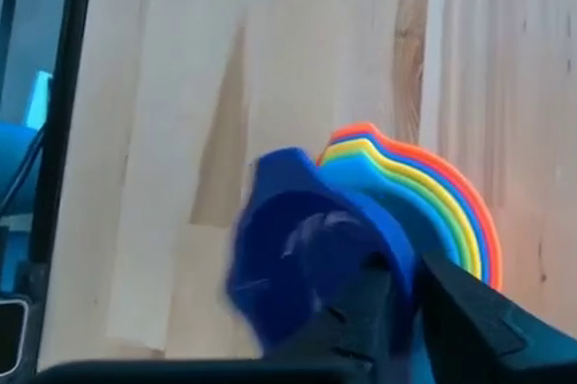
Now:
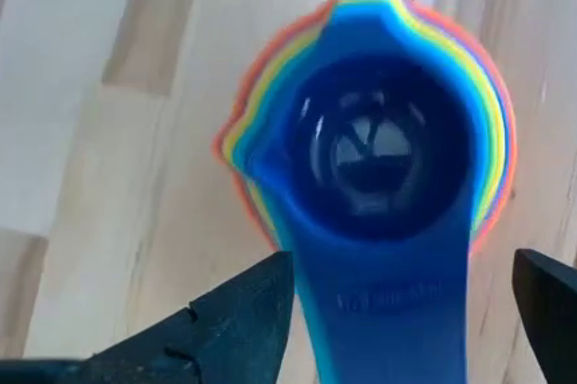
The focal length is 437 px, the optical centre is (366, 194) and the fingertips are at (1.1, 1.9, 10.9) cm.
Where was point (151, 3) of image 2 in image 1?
[218, 157]
